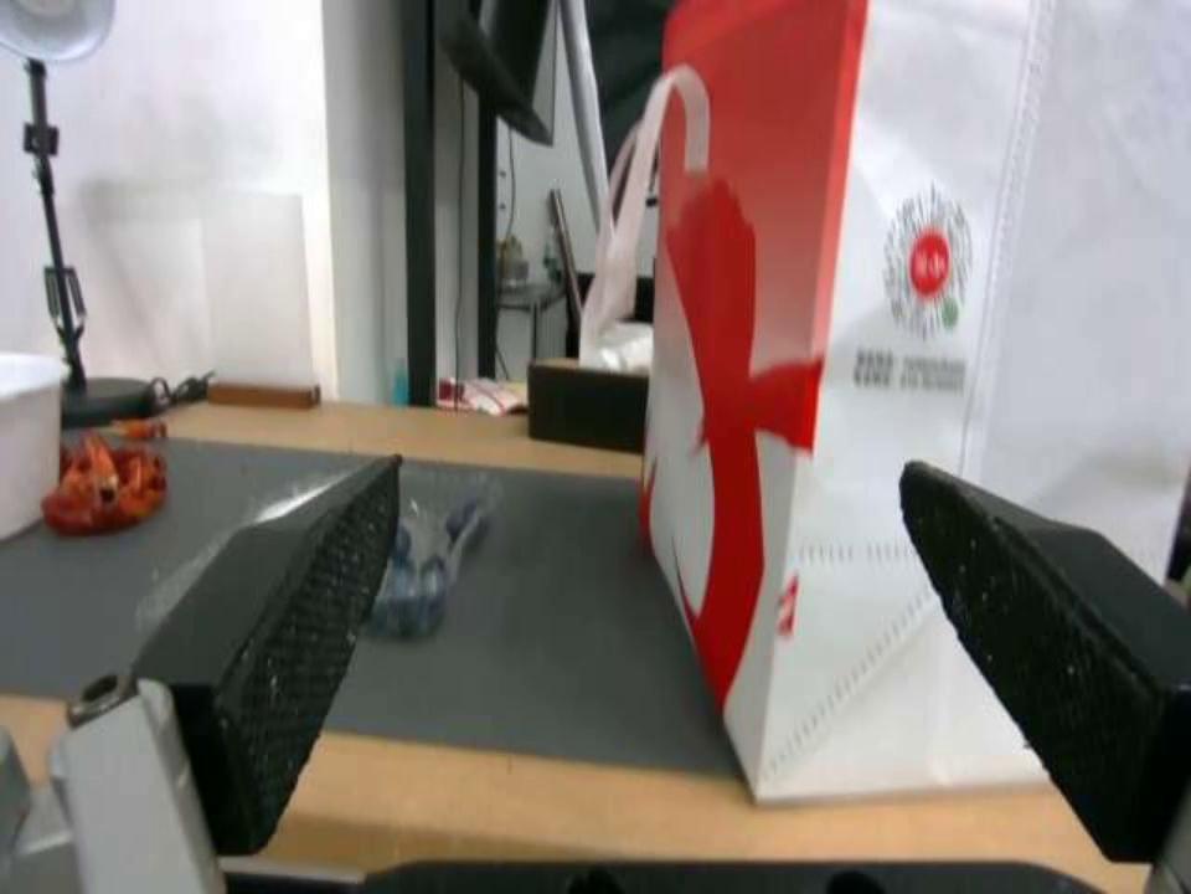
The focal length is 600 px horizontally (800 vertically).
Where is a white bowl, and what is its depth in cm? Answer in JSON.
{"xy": [35, 399], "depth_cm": 47.2}
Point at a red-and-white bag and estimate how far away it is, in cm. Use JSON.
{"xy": [924, 258], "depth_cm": 24.5}
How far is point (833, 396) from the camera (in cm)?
24.8
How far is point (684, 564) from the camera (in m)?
0.370
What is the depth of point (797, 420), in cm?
25.0
